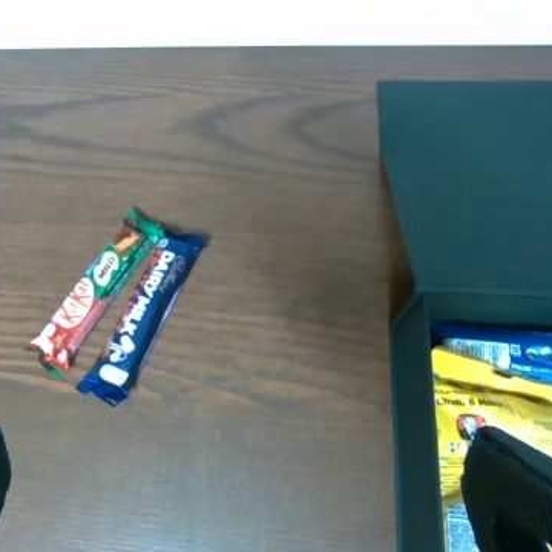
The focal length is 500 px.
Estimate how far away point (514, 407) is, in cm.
31.0
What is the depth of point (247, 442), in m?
0.355
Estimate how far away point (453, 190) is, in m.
0.382
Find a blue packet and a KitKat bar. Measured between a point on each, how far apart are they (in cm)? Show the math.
Blue packet: pixel (109, 382), depth ≈ 36.0 cm
KitKat bar: pixel (59, 342), depth ≈ 37.6 cm
Offset in the image plane ≈ 5.0 cm
Depth offset = 37.6 - 36.0 = 1.6 cm
Total distance = √(offset in the image plane² + depth offset²) = √(5.0² + 1.6²) = 5.2 cm
